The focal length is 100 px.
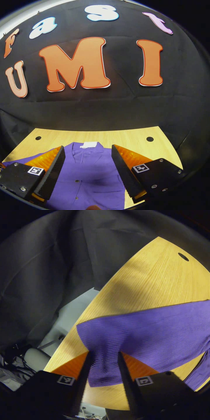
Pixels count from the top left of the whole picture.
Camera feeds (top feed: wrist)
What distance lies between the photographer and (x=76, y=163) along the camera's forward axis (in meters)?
0.368

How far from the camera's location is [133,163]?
90 mm

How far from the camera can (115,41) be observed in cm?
34.1

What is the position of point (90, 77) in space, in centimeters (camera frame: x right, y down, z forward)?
(-6.9, -15.5, 43.6)

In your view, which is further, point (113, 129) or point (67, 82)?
point (113, 129)

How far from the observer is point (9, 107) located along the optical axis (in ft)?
1.638

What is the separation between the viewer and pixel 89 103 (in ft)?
1.734

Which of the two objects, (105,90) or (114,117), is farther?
(114,117)

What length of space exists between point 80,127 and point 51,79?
42.7cm

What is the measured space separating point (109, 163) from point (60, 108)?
469 millimetres

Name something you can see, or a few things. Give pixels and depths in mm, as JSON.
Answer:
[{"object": "white label", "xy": [90, 144], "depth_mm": 527}, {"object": "garment", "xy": [87, 172], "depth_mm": 317}, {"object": "table", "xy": [101, 135], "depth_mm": 631}, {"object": "small square marker", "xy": [140, 168], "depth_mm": 71}]

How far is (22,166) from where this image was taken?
48 mm

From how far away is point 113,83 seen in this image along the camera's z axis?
0.460m

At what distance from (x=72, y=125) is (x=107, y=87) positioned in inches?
15.70

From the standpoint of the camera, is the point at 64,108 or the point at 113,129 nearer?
the point at 64,108

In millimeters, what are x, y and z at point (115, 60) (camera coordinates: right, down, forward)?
(59, -232, 395)

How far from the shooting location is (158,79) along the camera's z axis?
44.3cm

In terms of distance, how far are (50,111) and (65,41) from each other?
505 mm
